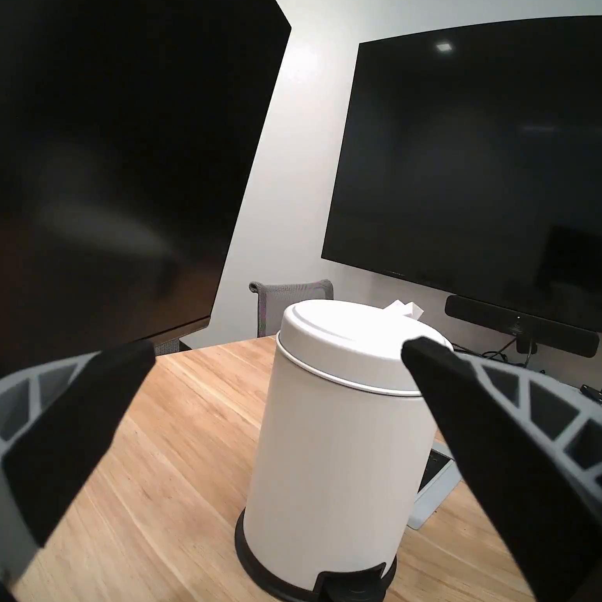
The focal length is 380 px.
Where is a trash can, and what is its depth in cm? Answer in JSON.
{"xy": [347, 430], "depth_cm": 29.3}
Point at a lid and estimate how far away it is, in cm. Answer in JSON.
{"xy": [351, 342], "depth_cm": 30.0}
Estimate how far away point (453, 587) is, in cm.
33.8
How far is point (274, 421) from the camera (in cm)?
33.8
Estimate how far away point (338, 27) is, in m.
1.791
